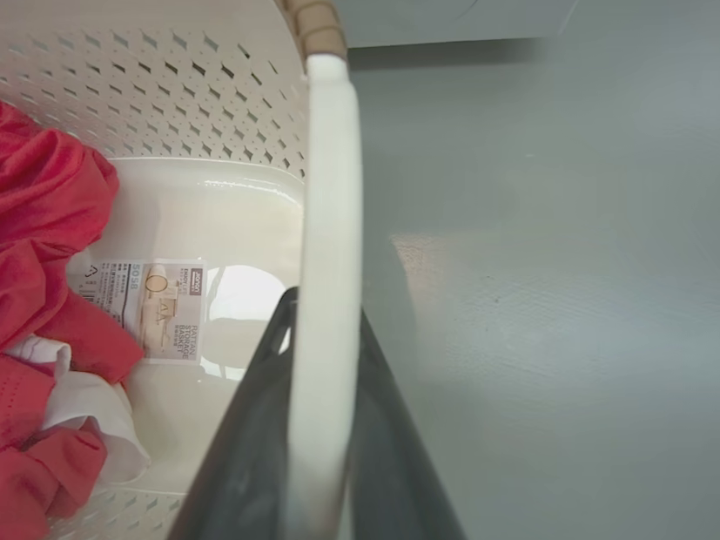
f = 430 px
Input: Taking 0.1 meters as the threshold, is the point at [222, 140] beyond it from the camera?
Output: Yes
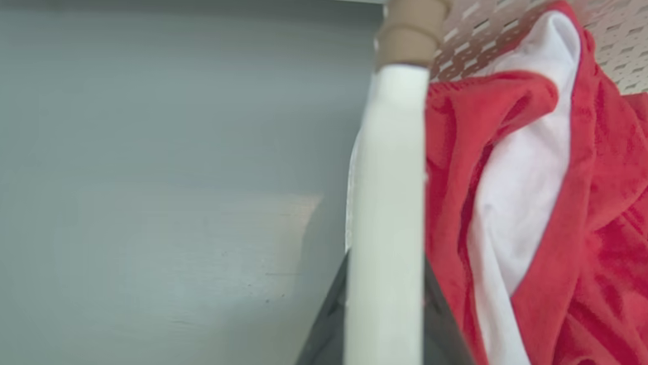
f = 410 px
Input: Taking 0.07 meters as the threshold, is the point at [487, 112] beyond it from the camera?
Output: Yes
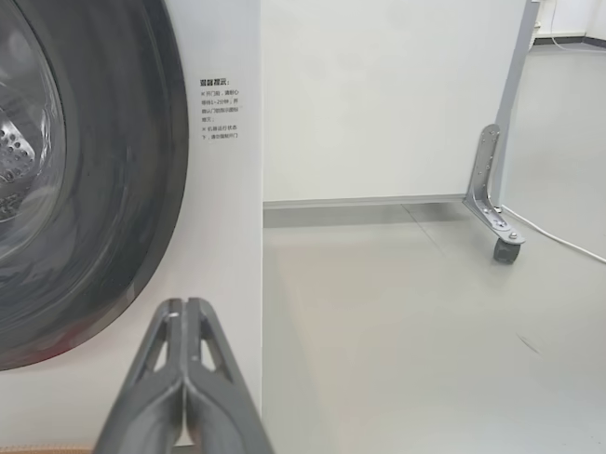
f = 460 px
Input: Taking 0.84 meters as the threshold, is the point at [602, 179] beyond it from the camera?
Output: Yes
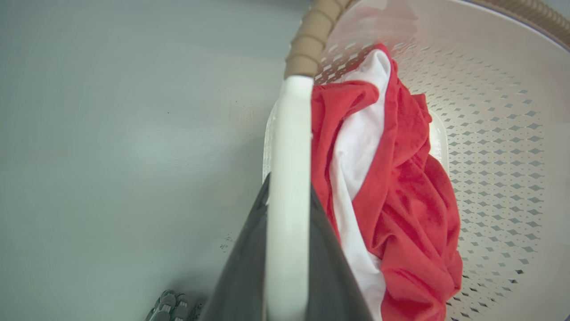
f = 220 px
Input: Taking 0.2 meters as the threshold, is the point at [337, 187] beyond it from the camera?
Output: No
